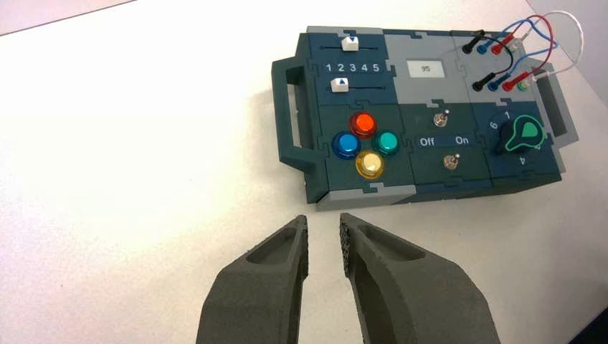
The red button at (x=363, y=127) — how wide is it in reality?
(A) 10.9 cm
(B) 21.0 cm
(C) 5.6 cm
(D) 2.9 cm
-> (D) 2.9 cm
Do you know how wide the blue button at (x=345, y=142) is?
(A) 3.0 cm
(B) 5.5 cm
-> (A) 3.0 cm
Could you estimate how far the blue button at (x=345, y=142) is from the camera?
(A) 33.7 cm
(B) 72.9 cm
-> (A) 33.7 cm
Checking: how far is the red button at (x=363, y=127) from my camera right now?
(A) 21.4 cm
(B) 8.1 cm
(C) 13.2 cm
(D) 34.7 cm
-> (D) 34.7 cm
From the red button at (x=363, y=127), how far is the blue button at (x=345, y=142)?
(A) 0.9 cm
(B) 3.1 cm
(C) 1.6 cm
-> (B) 3.1 cm
